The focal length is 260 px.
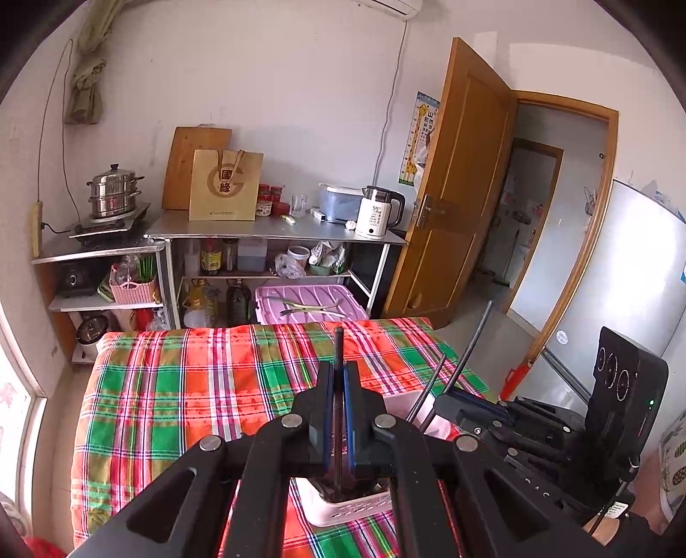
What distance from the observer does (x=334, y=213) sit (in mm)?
1337

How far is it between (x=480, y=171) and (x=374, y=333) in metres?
1.370

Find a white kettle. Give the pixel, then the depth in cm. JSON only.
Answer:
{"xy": [377, 213], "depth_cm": 115.2}

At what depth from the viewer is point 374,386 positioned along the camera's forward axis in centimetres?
46.0

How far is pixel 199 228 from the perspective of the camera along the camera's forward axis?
938mm

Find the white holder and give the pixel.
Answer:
(343, 509)

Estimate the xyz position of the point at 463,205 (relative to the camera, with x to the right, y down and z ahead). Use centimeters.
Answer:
(74.4, -57.1, 139.1)

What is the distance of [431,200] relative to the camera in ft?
4.096

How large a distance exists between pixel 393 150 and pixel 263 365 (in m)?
1.558

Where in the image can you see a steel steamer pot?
(114, 191)

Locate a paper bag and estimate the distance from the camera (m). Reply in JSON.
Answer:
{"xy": [225, 185], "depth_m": 0.987}

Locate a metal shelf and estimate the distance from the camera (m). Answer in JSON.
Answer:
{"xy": [275, 230], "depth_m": 1.081}

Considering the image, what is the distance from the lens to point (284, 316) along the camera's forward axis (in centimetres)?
123.1

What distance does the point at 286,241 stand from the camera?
1505 millimetres

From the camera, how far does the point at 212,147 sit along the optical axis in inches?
40.95

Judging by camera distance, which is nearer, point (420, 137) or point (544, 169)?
point (420, 137)

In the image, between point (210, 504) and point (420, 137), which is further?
point (420, 137)

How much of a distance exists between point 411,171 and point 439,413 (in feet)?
5.786

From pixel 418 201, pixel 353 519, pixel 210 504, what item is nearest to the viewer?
pixel 210 504

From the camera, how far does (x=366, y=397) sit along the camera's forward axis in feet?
0.305

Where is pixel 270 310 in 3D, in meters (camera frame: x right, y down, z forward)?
(-0.335, 0.052, 1.250)

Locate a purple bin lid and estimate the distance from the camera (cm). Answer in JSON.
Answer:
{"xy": [309, 301], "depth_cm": 138.4}

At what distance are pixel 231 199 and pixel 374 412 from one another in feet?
3.856
